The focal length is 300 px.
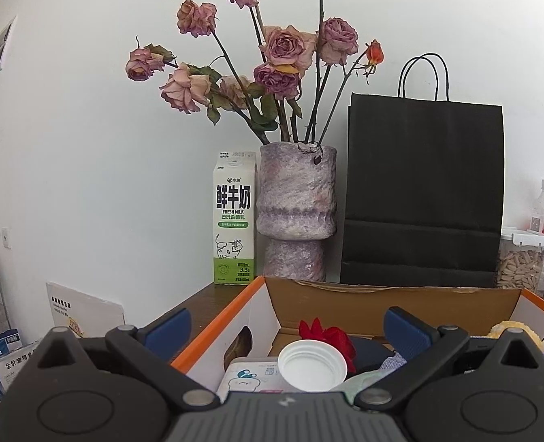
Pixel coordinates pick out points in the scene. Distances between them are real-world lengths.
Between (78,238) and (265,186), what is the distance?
2.134 ft

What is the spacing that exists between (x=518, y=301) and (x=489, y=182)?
7.26 inches

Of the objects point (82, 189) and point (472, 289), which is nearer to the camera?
point (472, 289)

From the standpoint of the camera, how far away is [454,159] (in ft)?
1.265

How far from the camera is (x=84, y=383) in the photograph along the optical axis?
55 mm

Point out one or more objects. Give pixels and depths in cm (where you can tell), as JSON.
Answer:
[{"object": "wipes pack", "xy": [250, 376], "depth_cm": 17.7}, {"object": "open cardboard box", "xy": [372, 304], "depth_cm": 31.3}, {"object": "black paper bag", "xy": [425, 195], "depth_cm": 40.6}, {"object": "red flower", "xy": [331, 336]}, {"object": "white cap", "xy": [312, 366], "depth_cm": 15.9}, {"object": "milk carton", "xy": [234, 219], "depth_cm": 50.9}]

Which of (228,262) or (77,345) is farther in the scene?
(228,262)

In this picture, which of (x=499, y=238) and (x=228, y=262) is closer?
(x=499, y=238)

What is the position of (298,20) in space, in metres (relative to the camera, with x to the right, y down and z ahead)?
(0.049, -0.418, 0.529)

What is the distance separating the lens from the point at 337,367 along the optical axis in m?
0.160

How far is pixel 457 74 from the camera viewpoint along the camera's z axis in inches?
17.85

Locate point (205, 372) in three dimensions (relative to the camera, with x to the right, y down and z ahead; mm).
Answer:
(-45, 99, 178)

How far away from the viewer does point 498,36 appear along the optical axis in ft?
1.341

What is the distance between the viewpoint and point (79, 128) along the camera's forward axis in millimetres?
731

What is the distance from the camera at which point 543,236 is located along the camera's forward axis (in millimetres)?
341

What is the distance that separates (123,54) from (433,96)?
759 millimetres

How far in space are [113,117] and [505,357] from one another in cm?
85.2

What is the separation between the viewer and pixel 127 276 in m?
0.724
